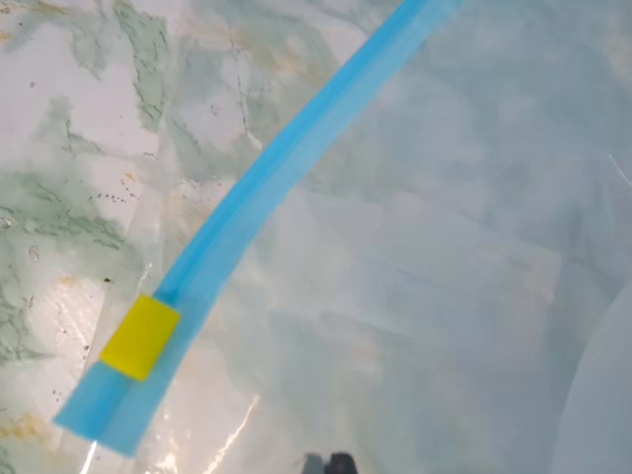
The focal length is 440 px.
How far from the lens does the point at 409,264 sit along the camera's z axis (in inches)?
7.62

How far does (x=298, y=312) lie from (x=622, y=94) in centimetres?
17.7

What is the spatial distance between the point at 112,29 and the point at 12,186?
0.082 m

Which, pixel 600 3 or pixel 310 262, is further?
pixel 600 3

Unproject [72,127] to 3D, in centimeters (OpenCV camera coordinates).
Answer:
(-11.2, -4.7, 20.1)

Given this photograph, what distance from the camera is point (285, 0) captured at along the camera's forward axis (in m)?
0.212

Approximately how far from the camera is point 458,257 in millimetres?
194

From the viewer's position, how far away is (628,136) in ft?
0.671

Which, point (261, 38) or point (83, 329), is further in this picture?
point (261, 38)

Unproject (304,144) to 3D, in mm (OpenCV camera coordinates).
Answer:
(-5, -40, 201)

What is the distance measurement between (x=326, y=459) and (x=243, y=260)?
0.084 meters

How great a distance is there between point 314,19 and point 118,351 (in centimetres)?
16.6

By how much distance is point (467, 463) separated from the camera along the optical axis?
18.3 cm

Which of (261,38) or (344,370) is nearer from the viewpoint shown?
(344,370)

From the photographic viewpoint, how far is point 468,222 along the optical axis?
7.74 inches

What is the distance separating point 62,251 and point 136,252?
0.107 ft

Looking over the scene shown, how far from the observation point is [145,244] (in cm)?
19.4

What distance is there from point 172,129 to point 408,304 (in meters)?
0.129

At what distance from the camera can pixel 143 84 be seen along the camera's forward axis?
0.205 m

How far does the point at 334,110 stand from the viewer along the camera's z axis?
0.668 ft

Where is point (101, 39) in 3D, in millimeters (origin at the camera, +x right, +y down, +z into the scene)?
(-102, -88, 208)
